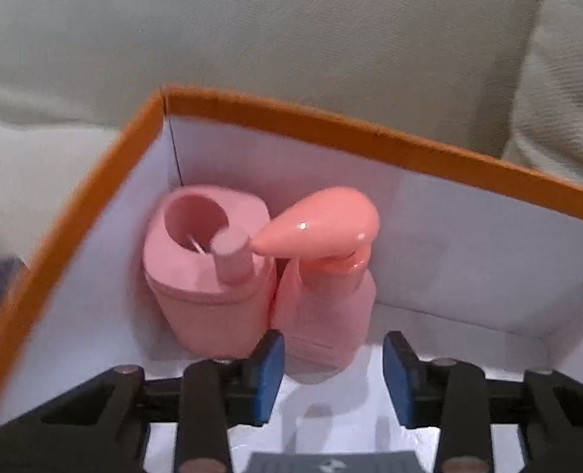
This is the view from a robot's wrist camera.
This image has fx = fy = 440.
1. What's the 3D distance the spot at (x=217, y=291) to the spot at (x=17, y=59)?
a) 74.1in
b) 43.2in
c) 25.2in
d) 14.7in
d
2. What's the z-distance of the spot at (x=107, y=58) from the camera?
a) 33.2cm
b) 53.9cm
a
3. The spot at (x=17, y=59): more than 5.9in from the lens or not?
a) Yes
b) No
a
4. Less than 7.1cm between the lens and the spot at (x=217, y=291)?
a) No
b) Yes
a
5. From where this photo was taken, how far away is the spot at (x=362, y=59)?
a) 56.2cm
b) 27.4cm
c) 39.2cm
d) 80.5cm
b
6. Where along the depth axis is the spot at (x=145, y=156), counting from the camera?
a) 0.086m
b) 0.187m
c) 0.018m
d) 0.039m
b
